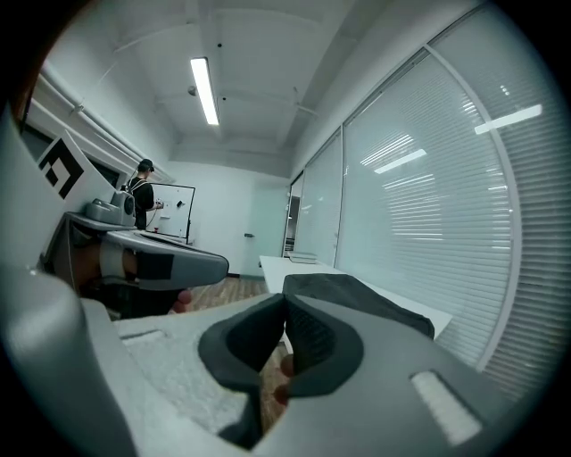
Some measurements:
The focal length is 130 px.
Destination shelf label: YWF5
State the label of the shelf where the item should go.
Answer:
YWF5
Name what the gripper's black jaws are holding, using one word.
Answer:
Nothing
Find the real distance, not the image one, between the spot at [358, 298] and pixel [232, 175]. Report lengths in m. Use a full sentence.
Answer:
The distance from the spot at [358, 298] to pixel [232, 175] is 3.27 m.
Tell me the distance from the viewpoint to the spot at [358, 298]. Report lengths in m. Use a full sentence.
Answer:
From the lens, the spot at [358, 298] is about 0.40 m away.
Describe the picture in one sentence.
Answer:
A fisheye view past a gripper's closed black jaws shows a white room with a person in dark clothes standing at a whiteboard and glass panels with blinds along the right side.
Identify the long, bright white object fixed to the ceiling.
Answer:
A strip light
